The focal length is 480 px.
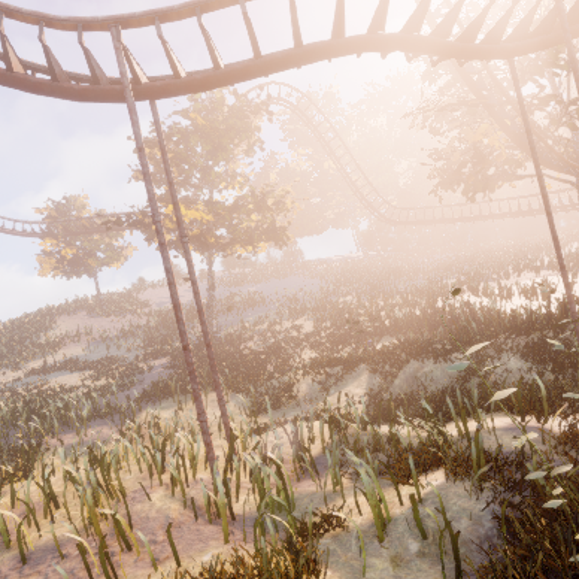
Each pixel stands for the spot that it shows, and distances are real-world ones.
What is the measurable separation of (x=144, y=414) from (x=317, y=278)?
117 feet

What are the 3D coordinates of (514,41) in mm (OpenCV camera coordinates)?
(5930, -6472, 12556)

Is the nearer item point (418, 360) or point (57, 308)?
point (418, 360)

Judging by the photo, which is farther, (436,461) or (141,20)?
(141,20)

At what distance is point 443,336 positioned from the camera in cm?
2158

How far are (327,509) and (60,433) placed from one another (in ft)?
44.3

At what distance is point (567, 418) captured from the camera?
9424mm

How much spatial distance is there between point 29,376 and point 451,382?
95.0 ft

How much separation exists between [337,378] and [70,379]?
1907 centimetres

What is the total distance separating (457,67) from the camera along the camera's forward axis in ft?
69.0

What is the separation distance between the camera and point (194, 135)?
2990 cm

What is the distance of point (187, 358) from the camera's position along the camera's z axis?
9.41 m

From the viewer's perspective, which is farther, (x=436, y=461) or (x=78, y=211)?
(x=78, y=211)

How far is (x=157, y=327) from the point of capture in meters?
39.4

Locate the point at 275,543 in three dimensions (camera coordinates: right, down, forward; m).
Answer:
(-0.17, 3.39, 6.17)

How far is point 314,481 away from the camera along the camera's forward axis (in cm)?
938

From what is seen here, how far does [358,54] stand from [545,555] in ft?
36.6

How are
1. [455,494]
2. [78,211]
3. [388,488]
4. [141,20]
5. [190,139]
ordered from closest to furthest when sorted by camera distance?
[455,494], [388,488], [141,20], [190,139], [78,211]

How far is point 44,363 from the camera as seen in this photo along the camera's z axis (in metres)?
34.5

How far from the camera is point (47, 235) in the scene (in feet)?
161

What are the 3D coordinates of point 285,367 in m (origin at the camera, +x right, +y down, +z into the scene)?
(-0.10, 3.66, 21.80)

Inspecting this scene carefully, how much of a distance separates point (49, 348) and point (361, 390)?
3267cm

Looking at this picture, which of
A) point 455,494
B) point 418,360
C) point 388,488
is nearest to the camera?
point 455,494
